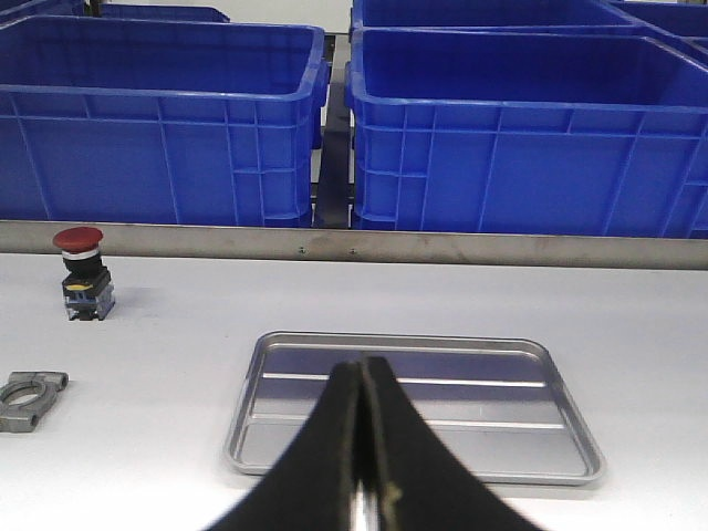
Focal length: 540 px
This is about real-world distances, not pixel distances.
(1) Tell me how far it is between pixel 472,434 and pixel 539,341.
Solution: 5.5 inches.
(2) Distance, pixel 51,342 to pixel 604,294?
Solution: 20.1 inches.
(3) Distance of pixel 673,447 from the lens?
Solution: 14.4 inches.
